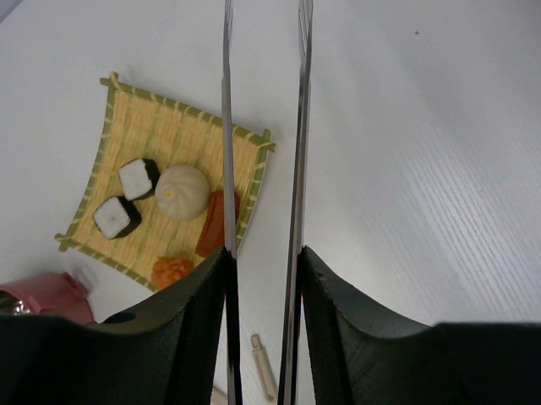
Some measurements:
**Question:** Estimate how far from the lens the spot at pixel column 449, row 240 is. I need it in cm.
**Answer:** Around 29.3 cm.

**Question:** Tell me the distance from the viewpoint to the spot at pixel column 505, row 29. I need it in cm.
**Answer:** Around 27.3 cm.

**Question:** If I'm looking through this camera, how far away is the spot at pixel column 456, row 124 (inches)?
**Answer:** Around 11.3 in.

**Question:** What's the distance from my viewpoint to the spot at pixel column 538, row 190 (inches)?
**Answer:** Around 10.6 in.

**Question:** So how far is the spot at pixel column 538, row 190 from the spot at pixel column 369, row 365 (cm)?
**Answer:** Around 30.3 cm.

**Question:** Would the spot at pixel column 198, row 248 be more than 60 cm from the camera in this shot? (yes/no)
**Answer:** No.

